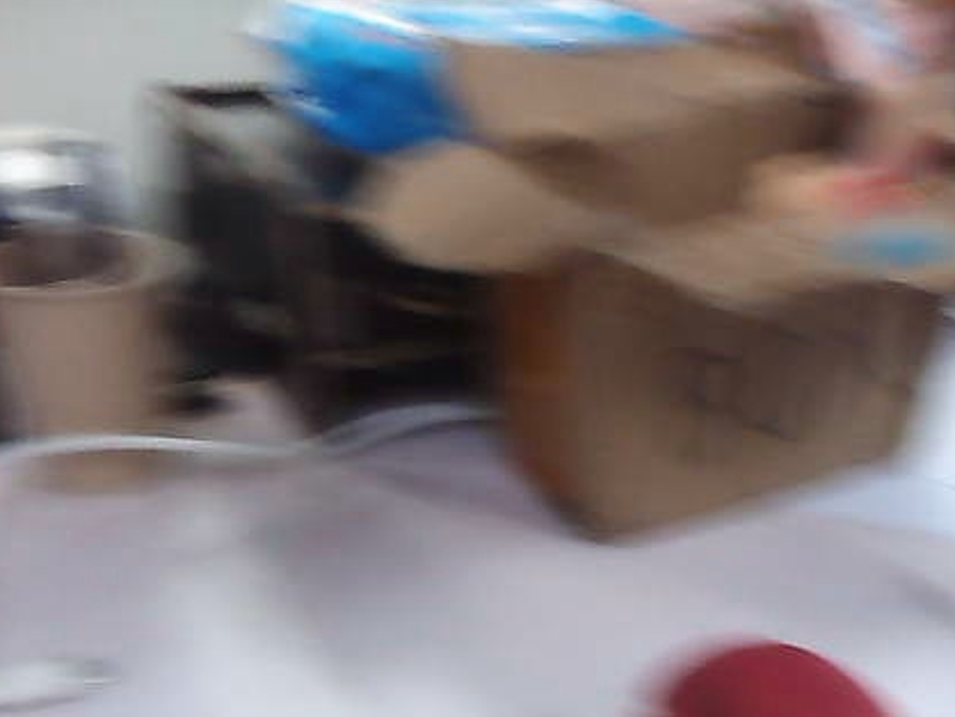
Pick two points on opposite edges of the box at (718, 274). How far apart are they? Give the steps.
Actual size ≈ 25.0 cm
Edges: (446, 64), (906, 419)
Size in pixels = √((906 - 446)² + (419 - 64)²) = 581 px
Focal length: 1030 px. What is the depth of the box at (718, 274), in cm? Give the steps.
Depth = focal length · actual size / size in pixels = 1030 · 25.0 / 581 = 44.3 cm
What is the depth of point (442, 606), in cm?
38.3
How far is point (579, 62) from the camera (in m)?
0.45
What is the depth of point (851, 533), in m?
0.44
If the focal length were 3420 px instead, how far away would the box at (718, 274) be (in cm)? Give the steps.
Depth = focal length · actual size / size in pixels = 3420 · 25.0 / 581 = 147.2 cm
